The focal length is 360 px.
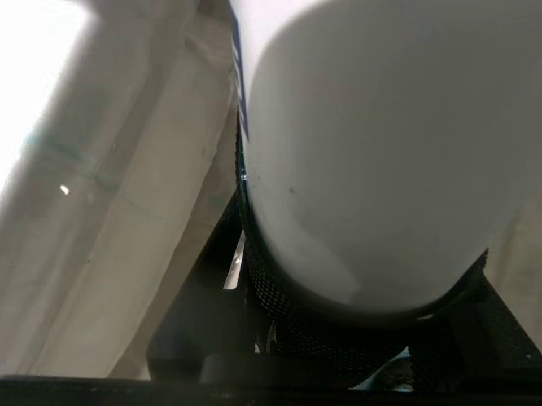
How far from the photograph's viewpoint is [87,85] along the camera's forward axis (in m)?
0.128

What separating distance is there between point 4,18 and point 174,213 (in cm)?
37.2

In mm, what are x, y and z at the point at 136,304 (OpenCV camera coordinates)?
(-162, 124, 450)

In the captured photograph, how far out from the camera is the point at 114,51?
13.4cm

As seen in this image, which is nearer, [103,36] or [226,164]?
[103,36]

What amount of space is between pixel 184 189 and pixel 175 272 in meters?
0.123

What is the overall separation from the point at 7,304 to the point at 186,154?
34.8 cm

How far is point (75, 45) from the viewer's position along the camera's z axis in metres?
0.120

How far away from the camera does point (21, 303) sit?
0.140 m

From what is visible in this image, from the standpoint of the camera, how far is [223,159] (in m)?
0.553

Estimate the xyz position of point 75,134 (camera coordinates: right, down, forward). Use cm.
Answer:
(-6.8, -2.4, 13.1)

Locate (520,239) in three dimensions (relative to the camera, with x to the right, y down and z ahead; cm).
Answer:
(35.0, 5.1, 48.4)

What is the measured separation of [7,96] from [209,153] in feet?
1.409

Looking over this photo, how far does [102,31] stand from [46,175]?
5.2 centimetres

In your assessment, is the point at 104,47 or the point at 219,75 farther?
the point at 219,75

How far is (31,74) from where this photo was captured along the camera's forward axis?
0.379 feet

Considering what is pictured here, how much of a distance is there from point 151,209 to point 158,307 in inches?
6.49

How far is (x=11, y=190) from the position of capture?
11.6 cm

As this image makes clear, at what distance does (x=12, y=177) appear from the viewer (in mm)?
115

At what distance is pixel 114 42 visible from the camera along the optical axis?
0.133 meters

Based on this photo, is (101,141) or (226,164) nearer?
(101,141)
